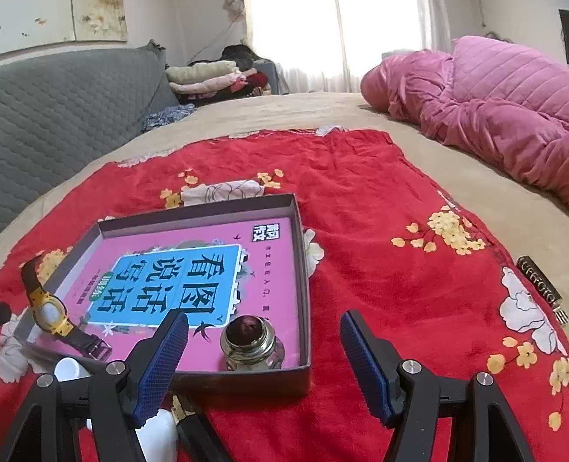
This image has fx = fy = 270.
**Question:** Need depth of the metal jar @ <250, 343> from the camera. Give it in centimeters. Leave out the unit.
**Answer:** 15.2

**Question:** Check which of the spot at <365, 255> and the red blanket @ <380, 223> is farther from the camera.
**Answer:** red blanket @ <380, 223>

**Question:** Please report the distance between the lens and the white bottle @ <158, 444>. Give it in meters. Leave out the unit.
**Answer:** 0.116

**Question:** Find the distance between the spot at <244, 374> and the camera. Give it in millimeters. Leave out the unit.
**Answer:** 138

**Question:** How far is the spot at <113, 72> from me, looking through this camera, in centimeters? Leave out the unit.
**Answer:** 101.6

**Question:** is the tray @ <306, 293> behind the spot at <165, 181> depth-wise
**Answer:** No.

